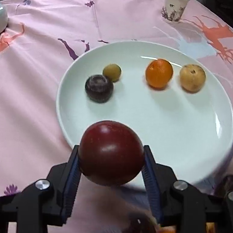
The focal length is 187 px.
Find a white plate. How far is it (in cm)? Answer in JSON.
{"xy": [187, 152], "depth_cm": 22.3}
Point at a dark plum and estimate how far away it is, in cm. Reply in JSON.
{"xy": [99, 89], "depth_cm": 25.7}
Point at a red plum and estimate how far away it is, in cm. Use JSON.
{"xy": [111, 152], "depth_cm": 9.5}
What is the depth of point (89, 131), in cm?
10.6
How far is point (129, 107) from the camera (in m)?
0.266
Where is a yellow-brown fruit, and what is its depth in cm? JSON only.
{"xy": [192, 78], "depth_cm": 27.3}
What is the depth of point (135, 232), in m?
0.148
